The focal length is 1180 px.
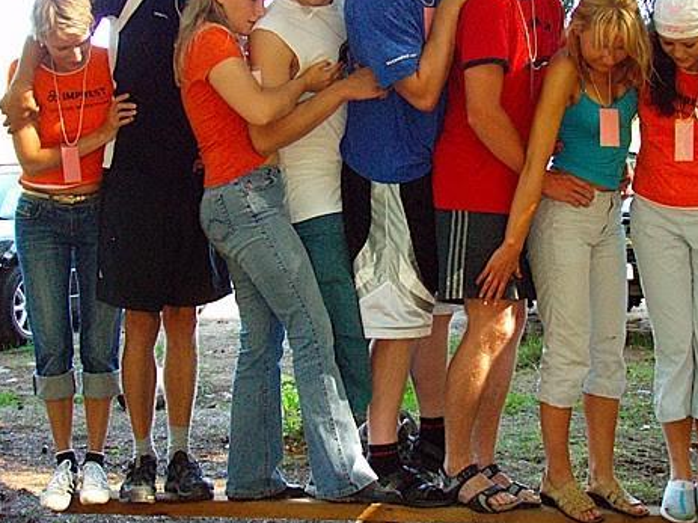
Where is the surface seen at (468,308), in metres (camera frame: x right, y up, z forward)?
(0.38, -0.15, 3.80)

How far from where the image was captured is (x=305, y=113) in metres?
3.63

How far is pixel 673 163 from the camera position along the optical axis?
3785mm

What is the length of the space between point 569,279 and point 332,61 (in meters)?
1.04

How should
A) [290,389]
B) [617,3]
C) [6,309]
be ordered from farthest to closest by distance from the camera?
[6,309] > [290,389] > [617,3]

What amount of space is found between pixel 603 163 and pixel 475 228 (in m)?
0.49

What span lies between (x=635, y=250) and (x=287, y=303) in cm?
118

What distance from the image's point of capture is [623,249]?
12.8 ft

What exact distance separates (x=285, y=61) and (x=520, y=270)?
102cm

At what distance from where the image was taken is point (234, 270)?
388 cm

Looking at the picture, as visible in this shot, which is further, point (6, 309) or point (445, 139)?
point (6, 309)

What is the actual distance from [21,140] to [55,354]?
788mm

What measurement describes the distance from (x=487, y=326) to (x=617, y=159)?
695 mm

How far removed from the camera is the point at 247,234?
3.72 meters

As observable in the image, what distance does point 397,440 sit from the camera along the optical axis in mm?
4049

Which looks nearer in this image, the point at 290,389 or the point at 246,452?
the point at 246,452

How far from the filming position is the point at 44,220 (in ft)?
13.5

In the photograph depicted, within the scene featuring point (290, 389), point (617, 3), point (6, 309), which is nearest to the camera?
point (617, 3)

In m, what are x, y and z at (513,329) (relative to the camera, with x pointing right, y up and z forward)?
(0.54, -0.22, 3.87)

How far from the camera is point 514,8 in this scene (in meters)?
3.67

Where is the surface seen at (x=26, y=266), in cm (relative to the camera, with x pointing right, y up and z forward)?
(-112, -1, 416)

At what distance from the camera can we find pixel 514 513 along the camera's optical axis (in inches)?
149
